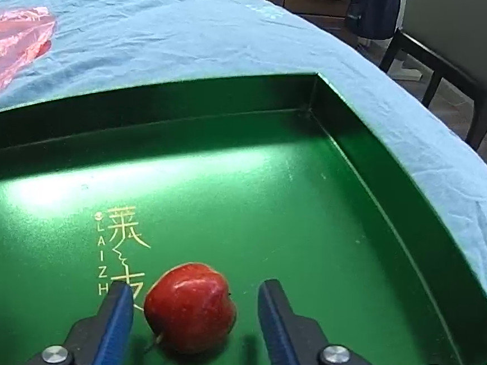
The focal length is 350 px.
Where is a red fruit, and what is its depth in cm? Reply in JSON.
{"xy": [187, 307], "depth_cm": 11.7}
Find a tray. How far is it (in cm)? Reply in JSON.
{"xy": [9, 218], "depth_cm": 17.8}
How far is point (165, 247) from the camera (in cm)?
16.7
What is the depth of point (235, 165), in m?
0.207
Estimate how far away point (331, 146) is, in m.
0.219
